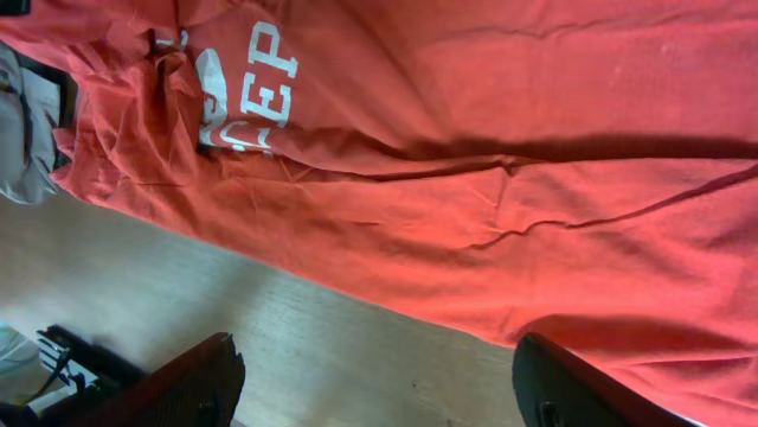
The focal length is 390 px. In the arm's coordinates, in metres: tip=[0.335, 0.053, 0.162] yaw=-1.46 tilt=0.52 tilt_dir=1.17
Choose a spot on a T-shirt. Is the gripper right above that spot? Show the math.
T-shirt: at (471, 158)
Spot straight below the gripper: (497, 225)
Gap right in the image ≈ -0.019 m
Gap up in the image ≈ 0.041 m
Image right, in the arm's axes = (cos(yaw), sin(yaw)) = (cos(-1.46), sin(-1.46)) = (0.111, -0.994)
Image up, in the arm's axes = (-sin(yaw), cos(yaw)) = (0.994, 0.111)
Move = gap right · image right + gap up · image up = -0.019 · (0.111, -0.994) + 0.041 · (0.994, 0.111) = (0.039, 0.023) m
New position = tip + move = (0.335, 0.053) + (0.039, 0.023) = (0.374, 0.076) m
Distance to move = √(0.039² + 0.023²) = 0.045 m
Lined up (within 0.02 m)? 0.045 ≥ 0.02, so no
